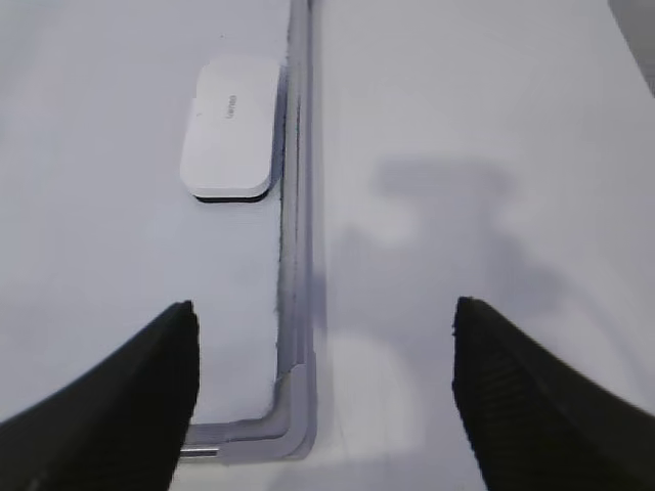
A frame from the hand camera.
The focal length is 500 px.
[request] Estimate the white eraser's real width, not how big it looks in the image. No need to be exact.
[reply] 6 cm
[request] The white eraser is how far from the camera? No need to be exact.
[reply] 35 cm
